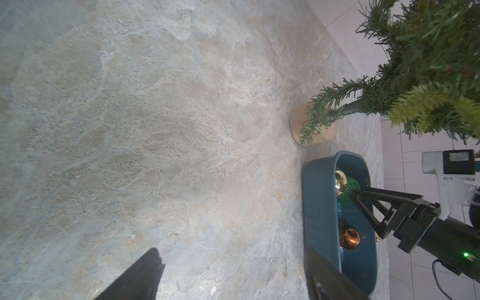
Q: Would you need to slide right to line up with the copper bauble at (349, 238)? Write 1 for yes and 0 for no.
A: 1
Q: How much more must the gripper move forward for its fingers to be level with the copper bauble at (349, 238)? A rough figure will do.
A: 18 cm
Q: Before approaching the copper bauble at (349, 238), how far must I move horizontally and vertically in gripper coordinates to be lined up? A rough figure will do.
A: 24 cm right; 21 cm down
